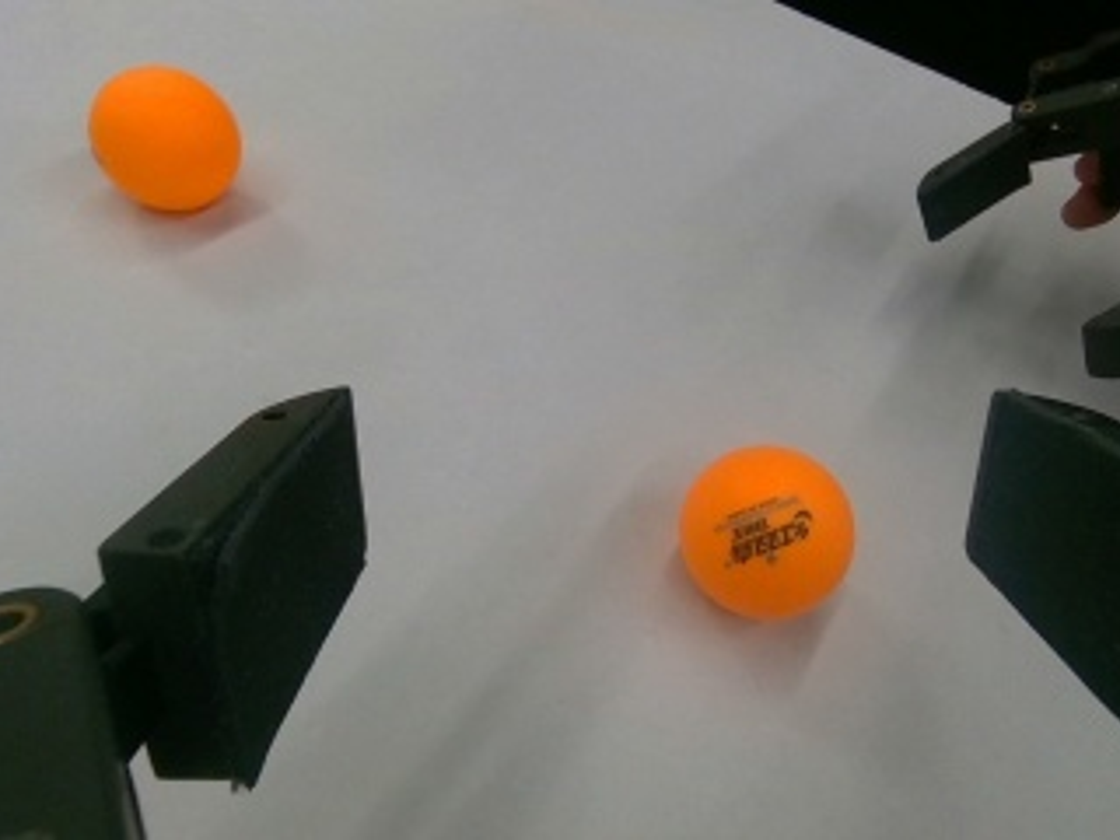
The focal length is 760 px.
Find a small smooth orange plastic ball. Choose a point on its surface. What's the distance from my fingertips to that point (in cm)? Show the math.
Where the fingertips would meet: at (657, 463), depth ≈ 11.2 cm
Small smooth orange plastic ball: at (764, 512), depth ≈ 16.0 cm
Ahead = object depth − fingertip depth = 16.0 − 11.2 = 4.8 cm
Right of the fingertips ≈ 2.7 cm
Down from the fingertips ≈ 1.3 cm
Straight-line distance = √(ahead² + right² + down²) = √(4.8² + 2.7² + 1.3²) = 5.7 cm
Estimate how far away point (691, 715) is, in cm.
16.7
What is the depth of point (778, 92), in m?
0.37
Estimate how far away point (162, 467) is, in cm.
18.0
